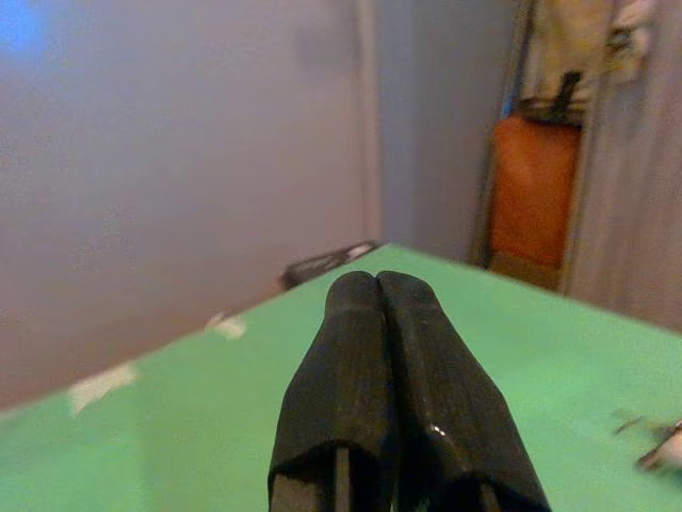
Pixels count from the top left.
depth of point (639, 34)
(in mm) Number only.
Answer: 633
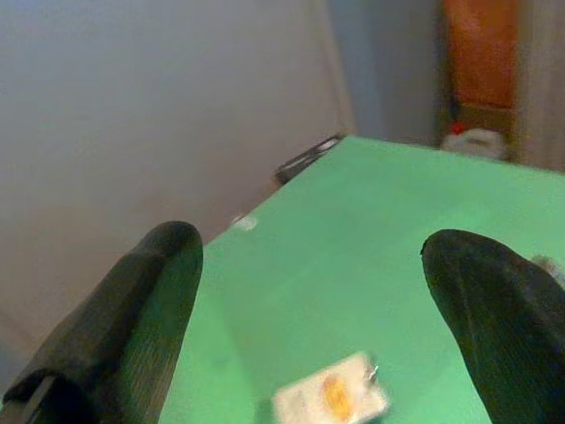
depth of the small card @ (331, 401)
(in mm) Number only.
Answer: 308
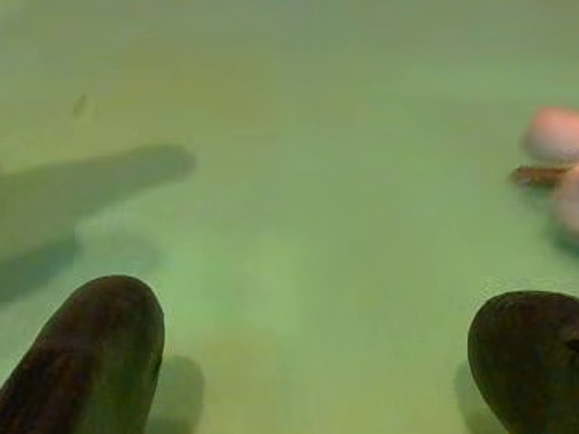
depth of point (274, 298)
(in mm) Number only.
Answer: 138
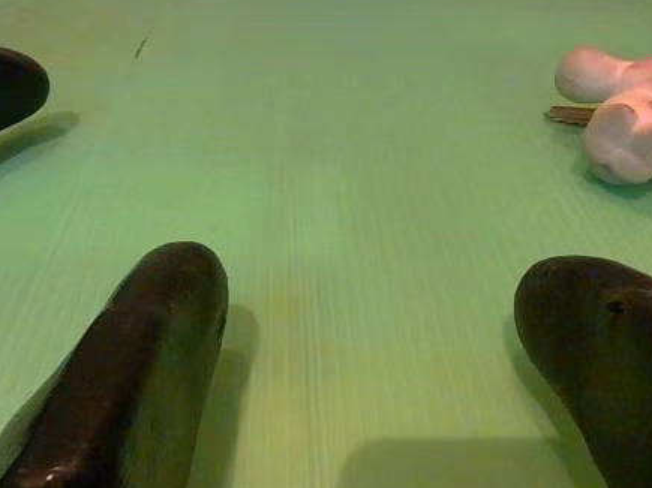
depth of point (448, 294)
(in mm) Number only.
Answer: 123
